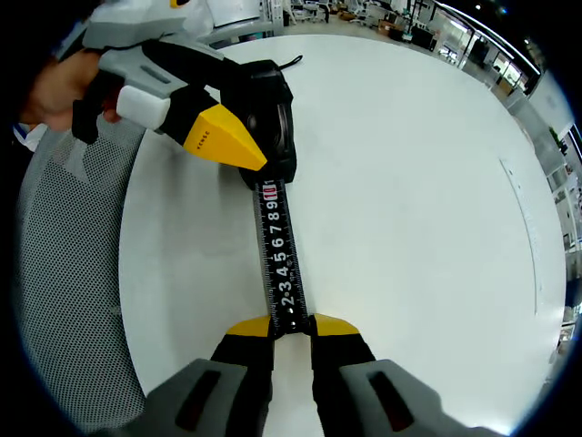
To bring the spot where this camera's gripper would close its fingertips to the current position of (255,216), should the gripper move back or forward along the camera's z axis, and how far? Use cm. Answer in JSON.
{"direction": "forward", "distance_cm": 2.4}

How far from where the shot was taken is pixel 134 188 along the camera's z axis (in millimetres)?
167

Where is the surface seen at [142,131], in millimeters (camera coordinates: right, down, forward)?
(-238, -149, 206)

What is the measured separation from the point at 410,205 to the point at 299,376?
0.168m

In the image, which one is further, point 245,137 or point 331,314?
point 331,314

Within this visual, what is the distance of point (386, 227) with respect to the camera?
0.470 feet

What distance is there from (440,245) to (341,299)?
105 mm

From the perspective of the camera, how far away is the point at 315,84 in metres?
0.206

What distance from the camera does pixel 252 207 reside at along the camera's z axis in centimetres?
15.2

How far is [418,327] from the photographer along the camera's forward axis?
0.116 meters

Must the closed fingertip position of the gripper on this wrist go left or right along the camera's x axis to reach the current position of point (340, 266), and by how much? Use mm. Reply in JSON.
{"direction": "right", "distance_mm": 30}

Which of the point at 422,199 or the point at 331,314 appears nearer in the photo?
the point at 331,314

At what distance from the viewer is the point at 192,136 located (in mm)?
85

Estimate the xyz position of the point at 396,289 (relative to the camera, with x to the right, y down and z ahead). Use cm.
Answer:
(7.9, 4.9, 12.8)

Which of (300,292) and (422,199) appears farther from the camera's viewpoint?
(422,199)

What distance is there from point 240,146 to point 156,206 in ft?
0.416

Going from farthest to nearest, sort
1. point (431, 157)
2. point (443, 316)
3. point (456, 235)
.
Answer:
point (431, 157) → point (456, 235) → point (443, 316)

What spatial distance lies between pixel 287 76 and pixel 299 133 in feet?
0.429

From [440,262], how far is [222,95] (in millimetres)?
222

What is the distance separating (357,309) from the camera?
0.411ft

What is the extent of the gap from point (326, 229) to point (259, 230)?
0.051 meters

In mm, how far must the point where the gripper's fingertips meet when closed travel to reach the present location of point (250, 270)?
47

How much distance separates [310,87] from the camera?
20.3 centimetres

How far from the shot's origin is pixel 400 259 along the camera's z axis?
0.441 ft

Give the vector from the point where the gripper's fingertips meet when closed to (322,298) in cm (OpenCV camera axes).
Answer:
(1.6, -1.0, 0.4)

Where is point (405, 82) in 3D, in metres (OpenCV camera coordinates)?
(0.191, -0.245, 0.218)

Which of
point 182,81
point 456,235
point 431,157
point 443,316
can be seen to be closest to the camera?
point 182,81
